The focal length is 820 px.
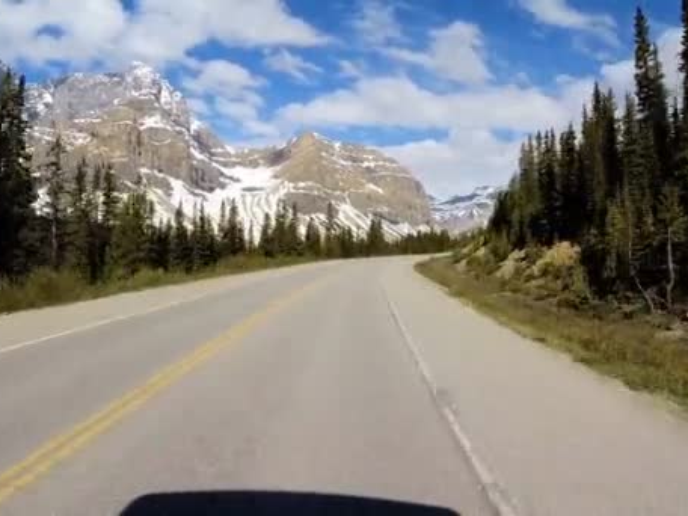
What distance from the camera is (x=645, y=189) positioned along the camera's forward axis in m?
62.4

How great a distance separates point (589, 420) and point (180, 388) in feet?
15.8

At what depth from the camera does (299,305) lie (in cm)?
2574

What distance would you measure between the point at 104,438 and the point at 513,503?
3685mm

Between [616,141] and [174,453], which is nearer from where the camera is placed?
[174,453]

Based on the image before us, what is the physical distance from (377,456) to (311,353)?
7142mm

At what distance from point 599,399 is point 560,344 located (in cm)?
655

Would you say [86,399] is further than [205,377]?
No

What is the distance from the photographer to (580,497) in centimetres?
582

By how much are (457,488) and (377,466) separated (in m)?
0.77

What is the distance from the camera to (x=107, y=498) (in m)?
5.54

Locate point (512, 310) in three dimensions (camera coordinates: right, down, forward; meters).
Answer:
(5.47, 1.69, 26.66)

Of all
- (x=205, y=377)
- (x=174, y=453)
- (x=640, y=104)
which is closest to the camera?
(x=174, y=453)

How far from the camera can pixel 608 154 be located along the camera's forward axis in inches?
3015

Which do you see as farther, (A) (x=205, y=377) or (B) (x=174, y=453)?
(A) (x=205, y=377)

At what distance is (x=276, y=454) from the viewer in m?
6.87

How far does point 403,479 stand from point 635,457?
2.23 m

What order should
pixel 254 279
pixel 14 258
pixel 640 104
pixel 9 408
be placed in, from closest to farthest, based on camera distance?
pixel 9 408, pixel 254 279, pixel 14 258, pixel 640 104

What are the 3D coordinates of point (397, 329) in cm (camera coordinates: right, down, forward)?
(122, 163, 1860)

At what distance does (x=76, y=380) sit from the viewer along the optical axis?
1050 cm

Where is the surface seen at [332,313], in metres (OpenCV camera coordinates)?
(-0.32, 1.55, 23.09)

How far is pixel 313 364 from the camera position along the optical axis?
12.6 meters

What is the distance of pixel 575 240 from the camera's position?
7762 cm
